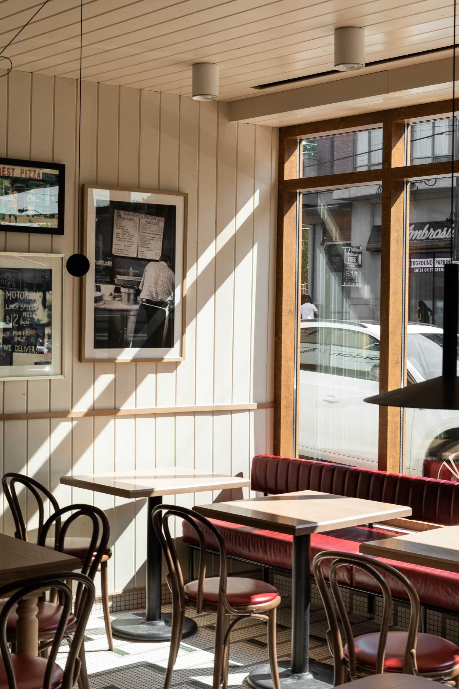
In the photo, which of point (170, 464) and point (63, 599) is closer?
point (63, 599)

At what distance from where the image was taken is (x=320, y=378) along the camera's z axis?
5.61 meters

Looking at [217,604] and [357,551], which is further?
[357,551]

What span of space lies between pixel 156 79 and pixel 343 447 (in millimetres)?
2604

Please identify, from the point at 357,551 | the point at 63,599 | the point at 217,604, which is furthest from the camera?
the point at 357,551

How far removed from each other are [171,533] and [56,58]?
2945mm

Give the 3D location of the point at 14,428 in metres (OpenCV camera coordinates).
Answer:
(-1.22, 0.48, 4.66)

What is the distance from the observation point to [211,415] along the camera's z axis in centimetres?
543

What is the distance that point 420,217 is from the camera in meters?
4.99

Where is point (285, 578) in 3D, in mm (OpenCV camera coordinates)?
(362, 1505, 5262)

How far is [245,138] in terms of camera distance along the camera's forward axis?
554cm

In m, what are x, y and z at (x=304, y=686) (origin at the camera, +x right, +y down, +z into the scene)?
(0.35, 1.60, 3.83)

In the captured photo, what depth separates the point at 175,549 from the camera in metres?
5.10

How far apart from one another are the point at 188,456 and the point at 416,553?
2.35 meters

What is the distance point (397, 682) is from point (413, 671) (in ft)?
3.28

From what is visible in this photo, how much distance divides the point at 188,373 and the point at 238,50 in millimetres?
2050

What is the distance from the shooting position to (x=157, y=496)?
177 inches

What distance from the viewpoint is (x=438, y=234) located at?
4902mm

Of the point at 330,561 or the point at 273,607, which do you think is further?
the point at 330,561

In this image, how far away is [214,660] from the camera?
147 inches

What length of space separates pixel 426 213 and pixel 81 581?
327 centimetres

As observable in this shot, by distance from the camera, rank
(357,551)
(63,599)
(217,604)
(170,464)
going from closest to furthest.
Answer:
(63,599), (217,604), (357,551), (170,464)

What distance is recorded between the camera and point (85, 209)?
488 centimetres
